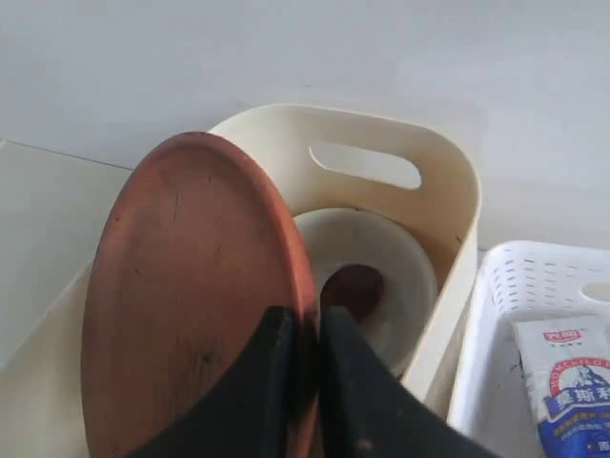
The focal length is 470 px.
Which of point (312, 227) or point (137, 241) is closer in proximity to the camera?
point (137, 241)

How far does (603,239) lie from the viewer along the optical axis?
262 millimetres

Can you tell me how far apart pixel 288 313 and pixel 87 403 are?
0.451 feet

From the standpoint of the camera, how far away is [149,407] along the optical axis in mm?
167

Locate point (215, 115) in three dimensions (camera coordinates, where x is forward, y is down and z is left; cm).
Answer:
(36.2, -7.3, 6.7)

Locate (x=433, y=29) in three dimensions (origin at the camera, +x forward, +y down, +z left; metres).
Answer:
(0.208, -0.080, -0.057)

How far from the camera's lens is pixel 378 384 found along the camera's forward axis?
0.08 metres

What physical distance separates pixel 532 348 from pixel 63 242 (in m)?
0.46

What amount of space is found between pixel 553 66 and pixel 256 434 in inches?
7.65

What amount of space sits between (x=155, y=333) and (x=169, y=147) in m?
0.07

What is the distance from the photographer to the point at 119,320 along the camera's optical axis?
0.20 metres

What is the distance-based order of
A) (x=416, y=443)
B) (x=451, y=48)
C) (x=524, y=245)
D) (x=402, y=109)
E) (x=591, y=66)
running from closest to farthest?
1. (x=416, y=443)
2. (x=591, y=66)
3. (x=451, y=48)
4. (x=524, y=245)
5. (x=402, y=109)

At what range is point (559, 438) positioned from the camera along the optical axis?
0.636ft

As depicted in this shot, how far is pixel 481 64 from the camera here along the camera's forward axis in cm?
21.2

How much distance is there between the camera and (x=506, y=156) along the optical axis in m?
0.25

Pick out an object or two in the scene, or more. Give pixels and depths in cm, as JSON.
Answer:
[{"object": "round brown wooden plate", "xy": [191, 306], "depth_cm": 15.8}]

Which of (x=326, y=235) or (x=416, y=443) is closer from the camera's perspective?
(x=416, y=443)

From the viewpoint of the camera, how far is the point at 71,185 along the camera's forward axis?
1.873 feet
